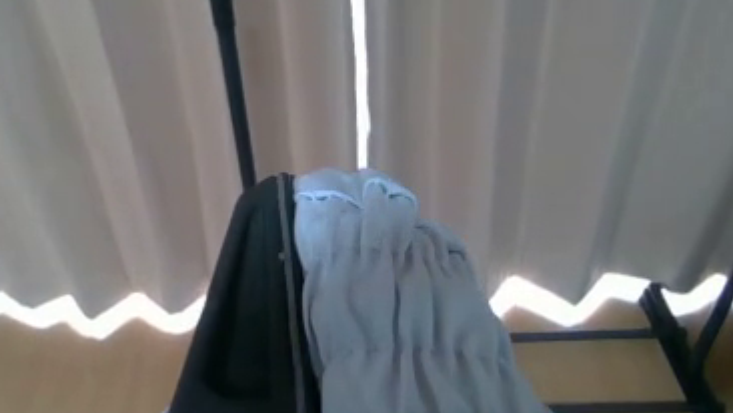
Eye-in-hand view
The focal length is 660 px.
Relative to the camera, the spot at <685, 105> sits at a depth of 1162mm.
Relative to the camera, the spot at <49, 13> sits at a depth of 993mm.
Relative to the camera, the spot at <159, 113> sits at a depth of 1107mm.
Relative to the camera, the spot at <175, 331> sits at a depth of 1396mm.
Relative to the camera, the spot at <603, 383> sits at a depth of 1293mm.
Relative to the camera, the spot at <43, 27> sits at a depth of 1015mm.
